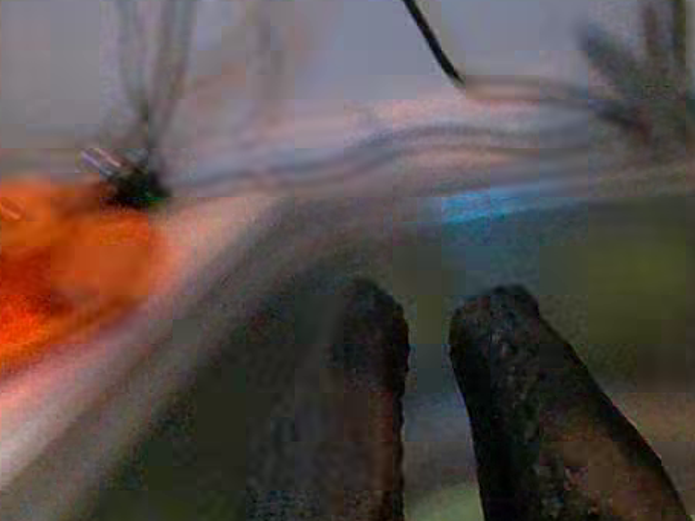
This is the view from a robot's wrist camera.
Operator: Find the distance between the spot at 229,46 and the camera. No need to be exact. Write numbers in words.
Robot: Four hundred sixty-one millimetres.
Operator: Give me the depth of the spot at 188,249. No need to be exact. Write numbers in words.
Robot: Four hundred eleven millimetres.
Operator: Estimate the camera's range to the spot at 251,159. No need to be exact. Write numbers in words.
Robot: Four hundred ninety-eight millimetres.
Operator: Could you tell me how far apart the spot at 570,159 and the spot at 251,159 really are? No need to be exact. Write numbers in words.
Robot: Two hundred forty-nine millimetres.
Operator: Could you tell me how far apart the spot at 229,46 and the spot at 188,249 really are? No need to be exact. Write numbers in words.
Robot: One hundred sixty-two millimetres.
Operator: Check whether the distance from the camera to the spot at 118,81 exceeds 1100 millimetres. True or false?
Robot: False.
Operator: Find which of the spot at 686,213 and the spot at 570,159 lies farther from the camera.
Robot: The spot at 570,159.
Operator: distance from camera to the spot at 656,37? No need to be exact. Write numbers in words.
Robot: Three hundred forty-one millimetres.
